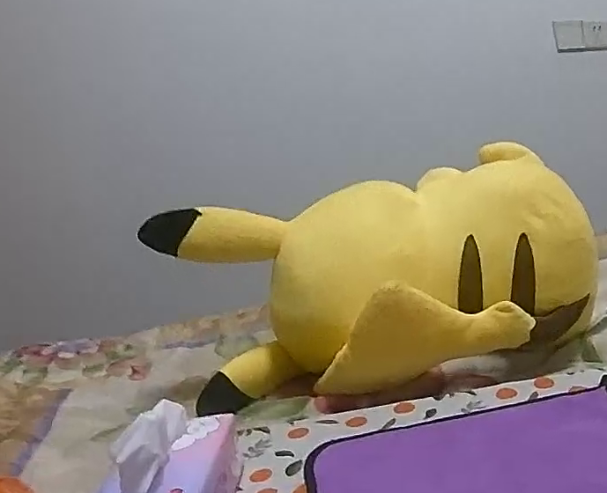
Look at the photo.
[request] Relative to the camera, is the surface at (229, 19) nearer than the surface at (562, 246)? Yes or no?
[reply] no
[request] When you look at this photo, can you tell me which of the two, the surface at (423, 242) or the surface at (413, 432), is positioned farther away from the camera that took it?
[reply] surface at (423, 242)
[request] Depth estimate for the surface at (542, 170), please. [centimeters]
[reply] 73
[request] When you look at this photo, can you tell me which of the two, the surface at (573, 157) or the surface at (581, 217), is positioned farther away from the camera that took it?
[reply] surface at (573, 157)
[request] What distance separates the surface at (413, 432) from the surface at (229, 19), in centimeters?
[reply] 141
